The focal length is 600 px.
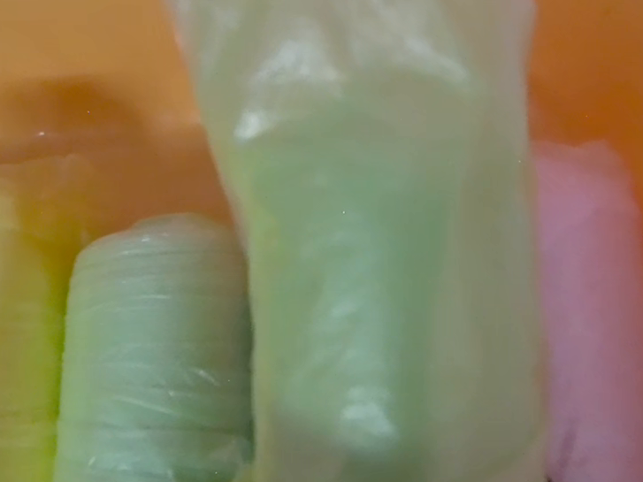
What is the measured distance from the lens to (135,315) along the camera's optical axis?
0.479 feet

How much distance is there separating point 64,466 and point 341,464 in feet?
0.332

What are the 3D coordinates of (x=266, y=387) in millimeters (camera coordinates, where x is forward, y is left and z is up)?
(71, 6, -15)

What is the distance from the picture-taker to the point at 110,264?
15.0 cm

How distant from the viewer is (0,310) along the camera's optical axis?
0.155m

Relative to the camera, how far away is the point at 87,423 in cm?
14.4

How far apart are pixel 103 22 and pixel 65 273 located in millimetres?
64

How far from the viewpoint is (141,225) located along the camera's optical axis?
154 mm

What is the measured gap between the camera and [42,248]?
161 millimetres

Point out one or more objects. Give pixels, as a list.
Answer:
- pale green roll [367,271]

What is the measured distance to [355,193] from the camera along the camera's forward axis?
0.219ft

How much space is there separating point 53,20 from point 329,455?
147 mm

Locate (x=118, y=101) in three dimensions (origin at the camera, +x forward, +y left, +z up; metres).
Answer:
(0.198, 0.064, 0.043)

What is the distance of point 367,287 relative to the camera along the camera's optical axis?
0.066 metres
